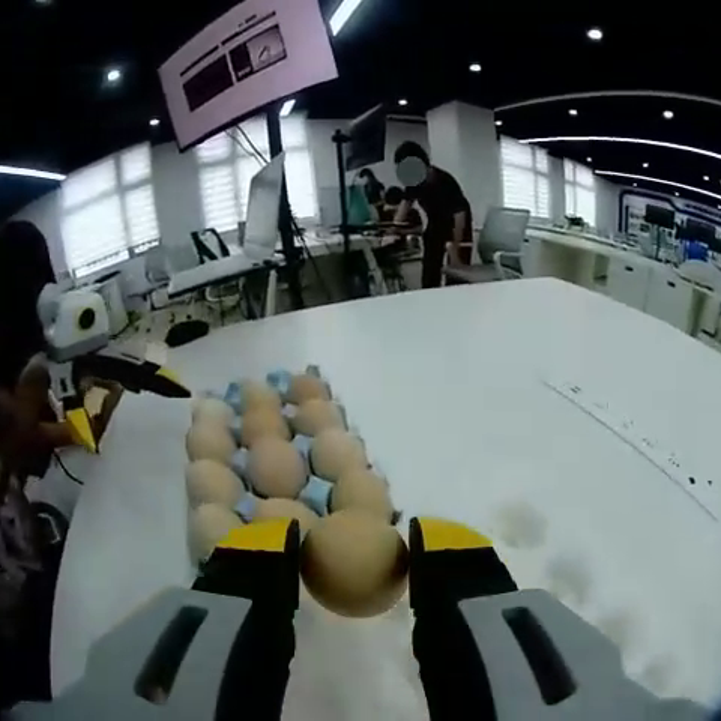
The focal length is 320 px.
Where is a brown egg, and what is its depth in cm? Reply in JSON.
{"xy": [337, 451], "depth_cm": 22.1}
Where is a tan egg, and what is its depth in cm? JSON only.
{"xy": [353, 555], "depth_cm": 9.0}
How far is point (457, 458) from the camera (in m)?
0.269
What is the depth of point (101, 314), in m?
0.258
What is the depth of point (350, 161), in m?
1.630
